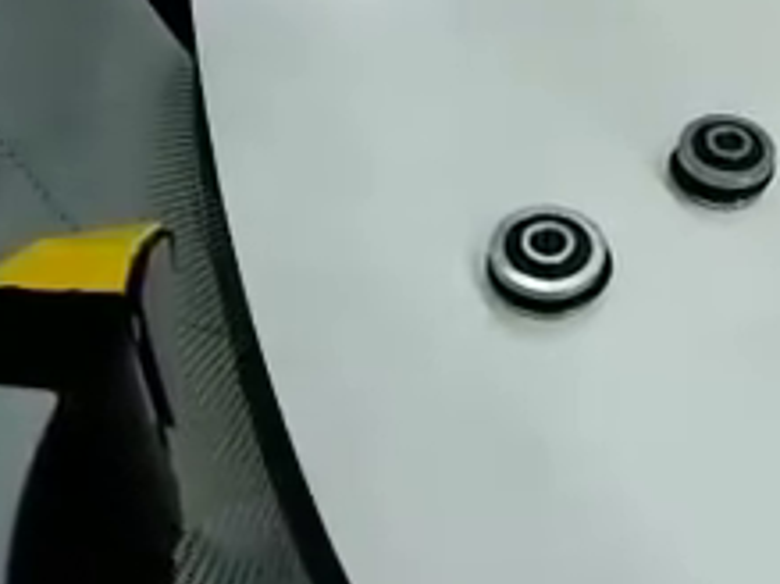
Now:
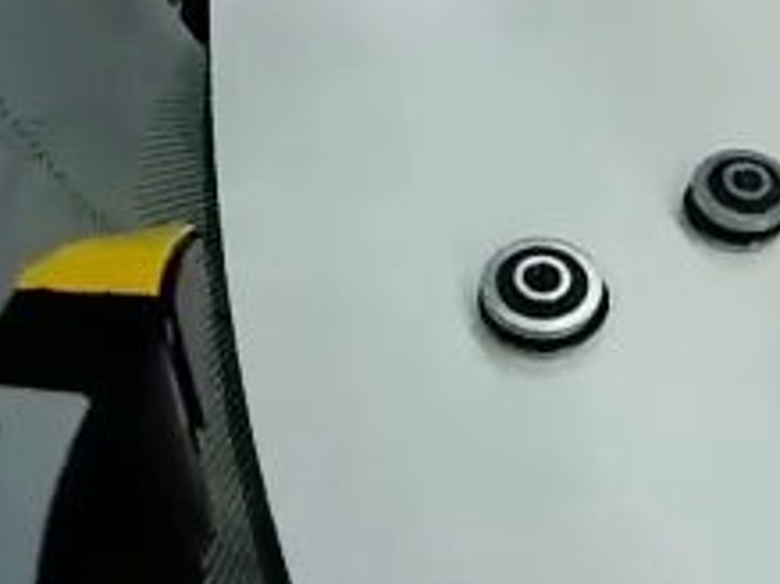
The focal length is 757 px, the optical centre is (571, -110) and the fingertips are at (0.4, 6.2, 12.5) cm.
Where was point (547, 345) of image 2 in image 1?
[554, 306]
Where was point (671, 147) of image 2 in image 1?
[648, 119]
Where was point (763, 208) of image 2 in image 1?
[746, 166]
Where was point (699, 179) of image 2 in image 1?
[684, 142]
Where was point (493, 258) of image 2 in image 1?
[499, 225]
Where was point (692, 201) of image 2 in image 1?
[678, 162]
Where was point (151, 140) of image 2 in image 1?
[138, 146]
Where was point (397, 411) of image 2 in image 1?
[417, 377]
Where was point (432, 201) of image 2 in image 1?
[426, 177]
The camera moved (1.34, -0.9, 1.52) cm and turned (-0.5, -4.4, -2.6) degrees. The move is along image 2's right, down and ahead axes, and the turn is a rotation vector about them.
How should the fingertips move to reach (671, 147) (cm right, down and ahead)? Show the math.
In image 1: (648, 119)
Lens distortion: too large to triangulate
Depth by eye ≈ 31.8 cm
Right of the camera ≈ 4.4 cm
Down from the camera ≈ 11.3 cm
From the fingertips = (right, down, depth) − fingertips = (4.4, 11.3, 31.8) − (0.4, 6.2, 12.5) = (4.0, 5.1, 19.3) cm
Between the fingers? no
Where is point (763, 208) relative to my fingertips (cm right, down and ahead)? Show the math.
In image 1: (746, 166)
Lens distortion: too large to triangulate
Depth by eye ≈ 26.4 cm
Right of the camera ≈ 7.3 cm
Down from the camera ≈ 12.1 cm
From the fingertips = (right, down, depth) − fingertips = (7.3, 12.1, 26.4) − (0.4, 6.2, 12.5) = (6.9, 5.9, 13.9) cm
Between the fingers? no
